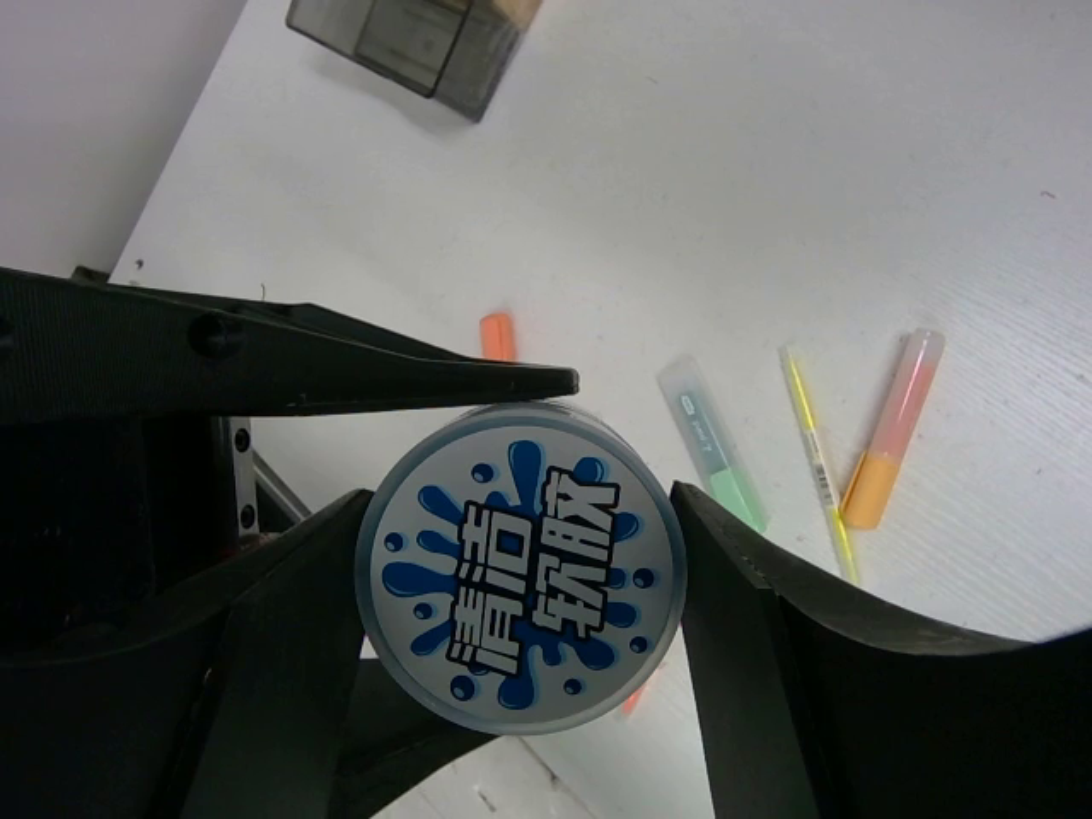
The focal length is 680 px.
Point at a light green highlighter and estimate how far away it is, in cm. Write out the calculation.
Position in the image: (726, 478)
Edge pixels: (693, 458), (731, 440)
Apparent size = √((731 - 693)² + (458 - 440)²) = 42 px
Real size ≈ 2.6 cm
Depth = focal length × real size / apparent size = 680 × 2.6 / 42 = 42.1 cm
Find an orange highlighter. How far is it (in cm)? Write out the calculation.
Position in the image: (877, 470)
Edge pixels: (854, 528), (933, 331)
Apparent size = √((933 - 854)² + (528 - 331)²) = 212 px
Real size ≈ 11.8 cm
Depth = focal length × real size / apparent size = 680 × 11.8 / 212 = 37.8 cm
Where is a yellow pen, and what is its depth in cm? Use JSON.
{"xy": [828, 495], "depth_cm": 39.8}
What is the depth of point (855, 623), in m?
0.07
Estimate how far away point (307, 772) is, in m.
0.10
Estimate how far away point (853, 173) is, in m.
0.40
